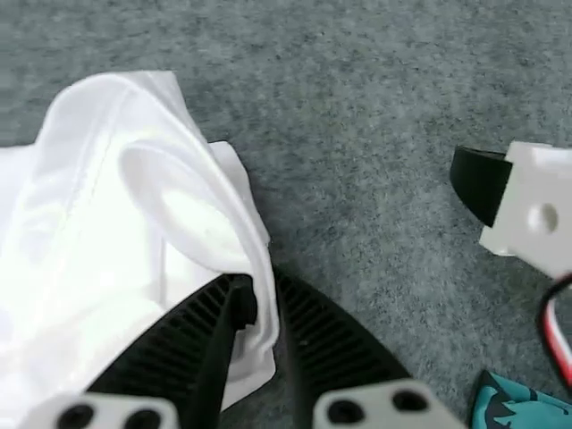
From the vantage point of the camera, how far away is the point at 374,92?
0.775ft

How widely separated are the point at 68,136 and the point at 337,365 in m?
0.134

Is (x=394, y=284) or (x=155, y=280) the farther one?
(x=394, y=284)

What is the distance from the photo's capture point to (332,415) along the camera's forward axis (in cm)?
7.2

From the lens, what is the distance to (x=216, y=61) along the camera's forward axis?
21.4 cm

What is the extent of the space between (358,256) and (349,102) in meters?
0.087

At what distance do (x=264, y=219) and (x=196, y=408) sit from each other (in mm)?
129

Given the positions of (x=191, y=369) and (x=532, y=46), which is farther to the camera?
(x=532, y=46)

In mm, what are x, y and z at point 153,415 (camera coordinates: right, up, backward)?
(-21, -36, -71)

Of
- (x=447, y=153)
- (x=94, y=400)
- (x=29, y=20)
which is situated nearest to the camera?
(x=94, y=400)

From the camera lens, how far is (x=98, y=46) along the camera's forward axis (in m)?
0.198

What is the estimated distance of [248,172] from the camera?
20.5 cm

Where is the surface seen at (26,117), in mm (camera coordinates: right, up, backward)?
(-112, 41, -184)

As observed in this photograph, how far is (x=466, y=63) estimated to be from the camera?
0.847 ft

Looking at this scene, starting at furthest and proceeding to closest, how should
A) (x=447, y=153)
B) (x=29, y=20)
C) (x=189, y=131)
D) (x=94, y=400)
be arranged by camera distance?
(x=447, y=153), (x=29, y=20), (x=189, y=131), (x=94, y=400)

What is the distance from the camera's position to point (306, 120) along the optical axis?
0.220 metres

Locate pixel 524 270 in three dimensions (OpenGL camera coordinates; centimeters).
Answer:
(14.3, -3.5, -23.4)

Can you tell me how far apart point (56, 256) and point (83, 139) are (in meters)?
0.047

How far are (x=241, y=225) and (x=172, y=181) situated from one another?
35mm

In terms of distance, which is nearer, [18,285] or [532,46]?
[18,285]

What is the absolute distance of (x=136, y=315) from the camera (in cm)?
15.5

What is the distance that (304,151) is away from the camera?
0.216 meters
